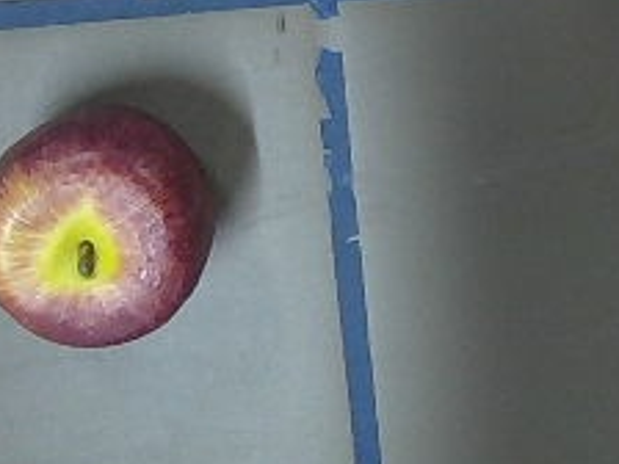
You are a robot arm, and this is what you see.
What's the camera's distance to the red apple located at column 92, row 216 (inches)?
15.5
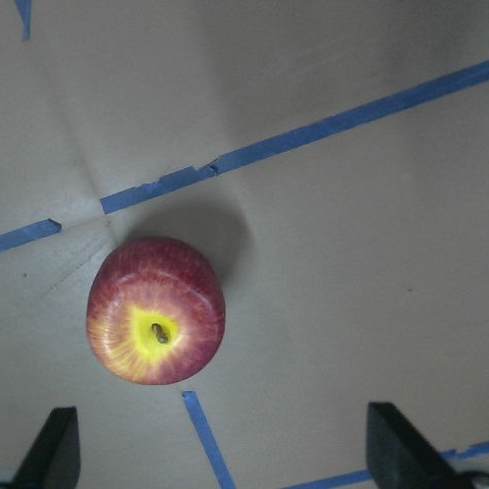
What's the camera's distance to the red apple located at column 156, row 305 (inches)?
9.1
